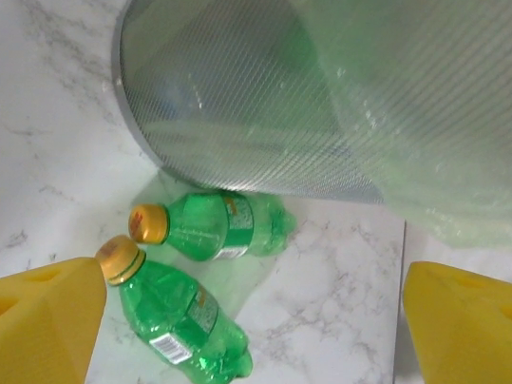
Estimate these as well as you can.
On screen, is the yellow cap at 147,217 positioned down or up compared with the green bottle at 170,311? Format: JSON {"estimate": "up"}
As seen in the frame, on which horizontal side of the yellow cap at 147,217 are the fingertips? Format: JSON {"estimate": "right"}
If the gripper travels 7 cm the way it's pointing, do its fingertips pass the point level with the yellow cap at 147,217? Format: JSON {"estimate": false}
